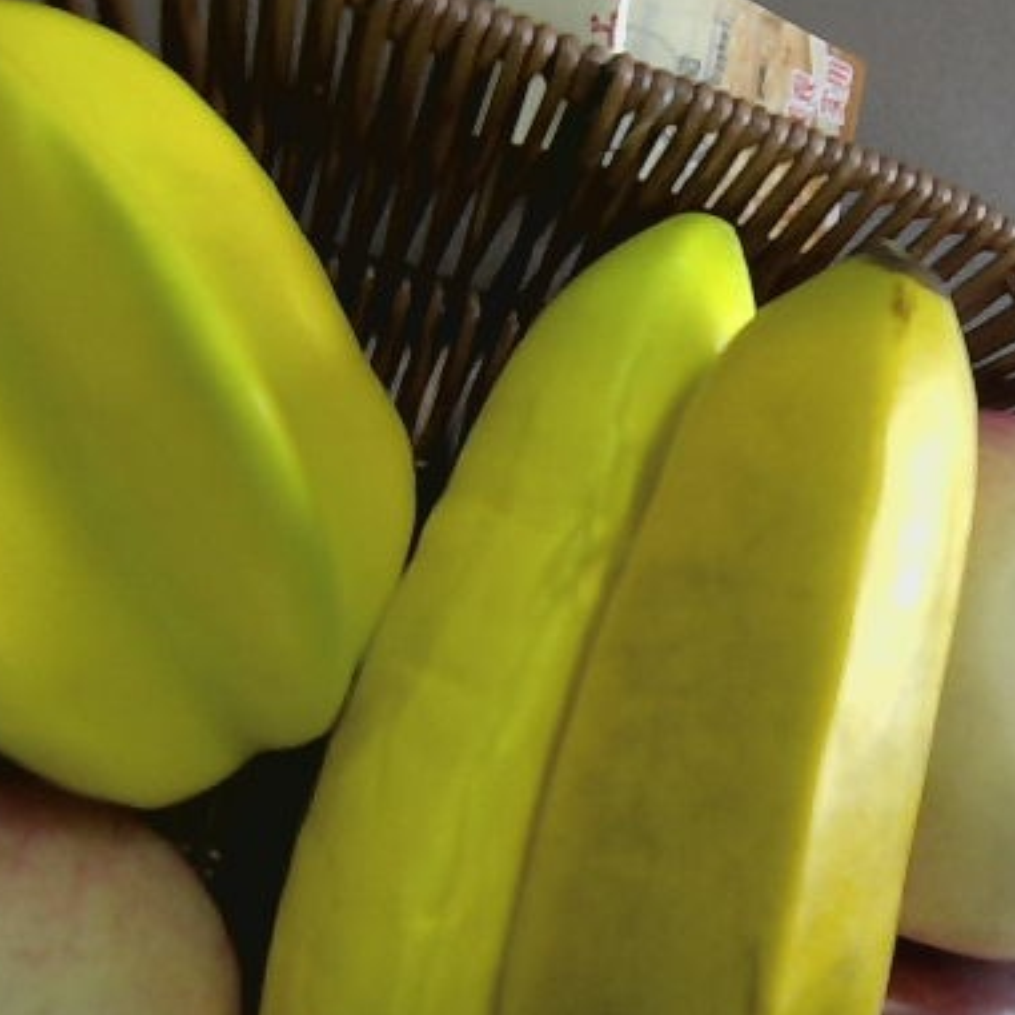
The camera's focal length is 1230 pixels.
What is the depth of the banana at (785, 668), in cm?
11.6
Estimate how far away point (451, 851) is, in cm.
11.8
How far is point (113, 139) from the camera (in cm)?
12.7
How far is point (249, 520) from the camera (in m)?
0.131
